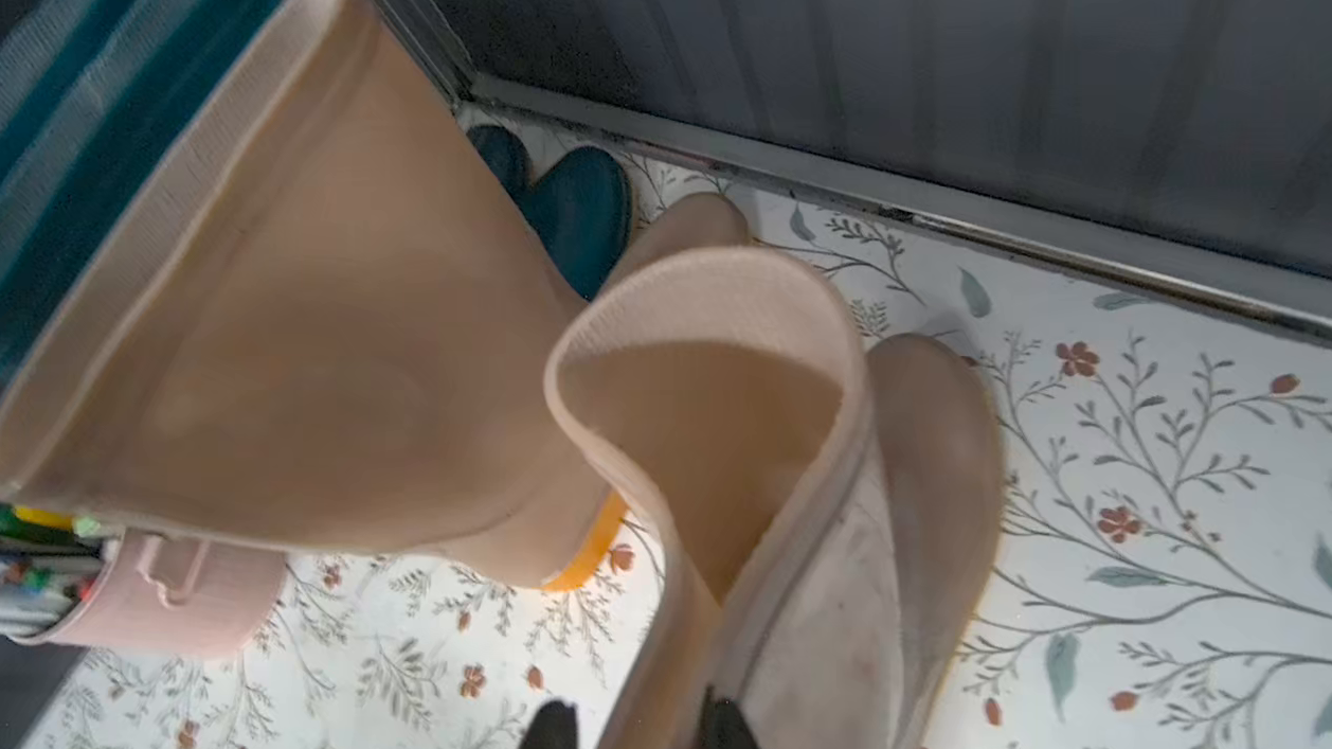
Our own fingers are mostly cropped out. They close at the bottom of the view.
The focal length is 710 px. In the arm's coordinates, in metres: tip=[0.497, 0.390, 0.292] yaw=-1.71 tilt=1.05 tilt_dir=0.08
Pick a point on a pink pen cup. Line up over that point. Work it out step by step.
Pink pen cup: at (184, 596)
Spot straight below the gripper: (648, 742)
Gap right in the picture ~ -0.356 m
Gap up in the picture ~ 0.085 m
Picture right, in the arm's axes = (cos(yaw), sin(yaw)) = (cos(-1.71), sin(-1.71)) = (-0.139, -0.990)
Picture up, in the arm's axes = (-sin(yaw), cos(yaw)) = (0.990, -0.139)
Move = gap right * picture right + gap up * picture up = -0.356 * (-0.139, -0.990) + 0.085 * (0.990, -0.139) = (0.134, 0.341) m
New position = tip + move = (0.497, 0.390) + (0.134, 0.341) = (0.631, 0.731) m
Length of the move = sqrt(0.134**2 + 0.341**2) = 0.366 m
Lined up to begin with (within 0.02 m)? 0.366 >= 0.02, so no
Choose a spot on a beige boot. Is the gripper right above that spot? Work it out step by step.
Beige boot: at (276, 380)
Spot straight below the gripper: (648, 742)
Gap right in the picture ~ -0.143 m
Gap up in the picture ~ 0.100 m
Picture right, in the arm's axes = (cos(yaw), sin(yaw)) = (cos(-1.71), sin(-1.71)) = (-0.139, -0.990)
Picture up, in the arm's axes = (-sin(yaw), cos(yaw)) = (0.990, -0.139)
Move = gap right * picture right + gap up * picture up = -0.143 * (-0.139, -0.990) + 0.100 * (0.990, -0.139) = (0.119, 0.128) m
New position = tip + move = (0.497, 0.390) + (0.119, 0.128) = (0.616, 0.518) m
Length of the move = sqrt(0.119**2 + 0.128**2) = 0.175 m
Lined up (within 0.02 m)? 0.175 >= 0.02, so no
